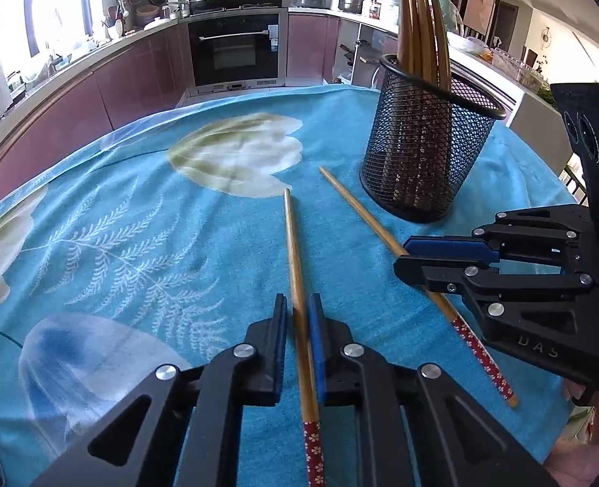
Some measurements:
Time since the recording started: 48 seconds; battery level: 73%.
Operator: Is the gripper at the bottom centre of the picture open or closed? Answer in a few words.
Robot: Nearly closed, around a stick
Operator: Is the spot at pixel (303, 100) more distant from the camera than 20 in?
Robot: No
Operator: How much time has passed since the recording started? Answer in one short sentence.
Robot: 48 seconds have passed since the recording started.
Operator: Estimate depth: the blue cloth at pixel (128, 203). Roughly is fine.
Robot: The depth is 6 in.
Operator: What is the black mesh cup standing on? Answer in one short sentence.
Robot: The black mesh cup is standing on the blue tablecloth.
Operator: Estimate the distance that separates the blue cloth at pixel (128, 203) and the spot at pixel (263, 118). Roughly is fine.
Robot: I'd say 6 in.
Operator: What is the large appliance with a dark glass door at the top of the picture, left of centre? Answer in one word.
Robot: Oven
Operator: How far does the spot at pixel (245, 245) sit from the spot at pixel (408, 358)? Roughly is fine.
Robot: My estimate is 4 in.
